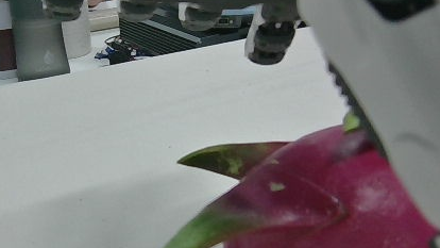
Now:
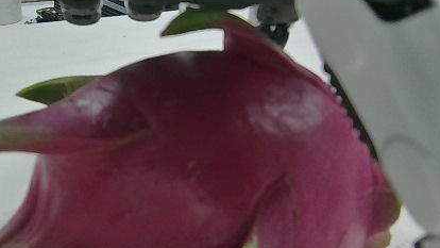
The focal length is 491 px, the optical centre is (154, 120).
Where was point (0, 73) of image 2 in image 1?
[108, 119]
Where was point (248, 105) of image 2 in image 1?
hidden
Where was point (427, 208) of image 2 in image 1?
on the gripper
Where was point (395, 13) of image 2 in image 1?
on the gripper
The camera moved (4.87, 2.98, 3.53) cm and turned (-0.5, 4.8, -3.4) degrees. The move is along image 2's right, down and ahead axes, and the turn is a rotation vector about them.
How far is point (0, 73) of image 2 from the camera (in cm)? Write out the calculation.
In image 1: (108, 119)
Lens distortion: small
Corrected for the turn = (108, 119) rotated by (0.5, -4.8, 3.4) degrees = (66, 111)
Disparity in x = 66 - 0 = 66 px
Pixels from centre = 66 - 154 = -88 px
Depth = (focal length × move right - pixels from centre × move ahead) / disparity = (491 × 4.87 - (-88) × 3.53) / 66 = (2391.17 - (-310.64)) / 66 = 2701.81 / 66 = 40.9 cm
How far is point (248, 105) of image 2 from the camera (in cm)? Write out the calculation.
In image 1: hidden, so can't triangulate
Depth ≈ 12.7 cm
